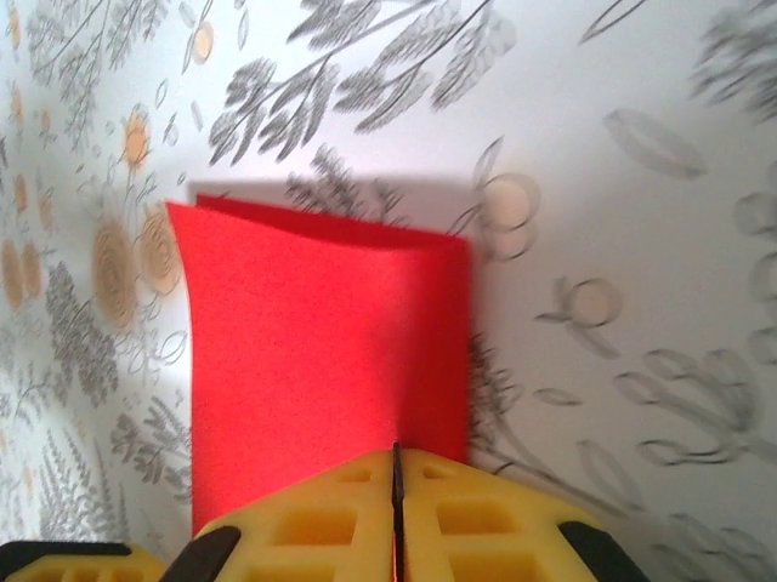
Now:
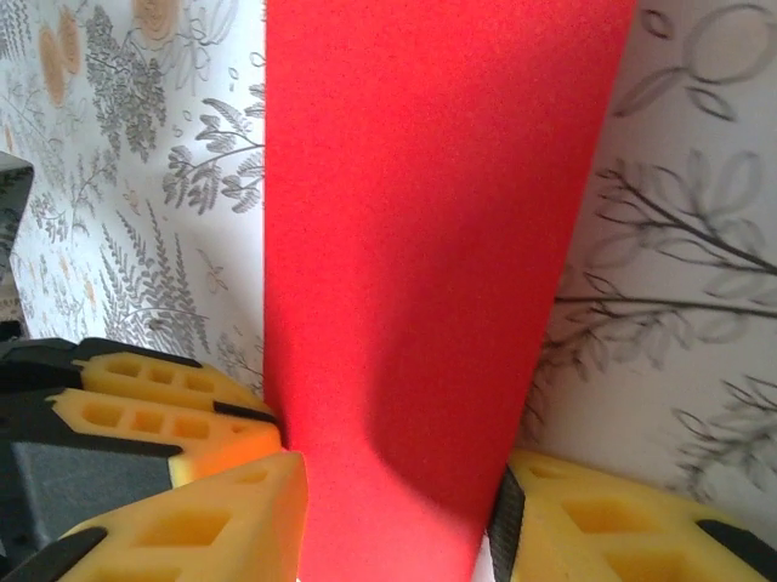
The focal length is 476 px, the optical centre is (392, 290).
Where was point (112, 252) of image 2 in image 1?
[55, 459]
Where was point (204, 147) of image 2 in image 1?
[151, 432]
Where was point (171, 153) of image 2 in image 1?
[121, 417]
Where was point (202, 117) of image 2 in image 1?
[150, 408]
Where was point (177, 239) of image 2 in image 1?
[122, 488]
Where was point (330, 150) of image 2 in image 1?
hidden
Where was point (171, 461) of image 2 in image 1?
out of view
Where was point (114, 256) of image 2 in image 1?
[57, 464]
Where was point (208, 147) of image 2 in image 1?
[154, 434]
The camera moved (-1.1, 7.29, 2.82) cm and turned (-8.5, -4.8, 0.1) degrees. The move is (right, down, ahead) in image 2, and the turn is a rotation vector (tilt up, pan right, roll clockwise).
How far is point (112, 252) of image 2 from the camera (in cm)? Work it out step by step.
In image 1: (55, 459)
Lens distortion: small
With the camera's turn undone = (55, 459) rotated by (8.5, 4.8, -0.1) degrees = (123, 377)
Shift in y = 377 - 252 = 125 px
Pixels from centre = 377 - 290 = 87 px
Depth = (focal length * move down - pixels from centre * move ahead) / shift = (476 * 7.29 - 87 * 2.82) / 125 = (3470.04 - 245.34) / 125 = 3224.7 / 125 = 25.8 cm
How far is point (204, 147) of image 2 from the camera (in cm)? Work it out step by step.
In image 1: (151, 432)
Lens distortion: small
With the camera's turn undone = (151, 432) rotated by (8.5, 4.8, -0.1) degrees = (206, 354)
Shift in y = 354 - 147 = 207 px
Pixels from centre = 354 - 290 = 64 px
Depth = (focal length * move down - pixels from centre * move ahead) / shift = (476 * 7.29 - 64 * 2.82) / 207 = (3470.04 - 180.48) / 207 = 3289.56 / 207 = 15.9 cm
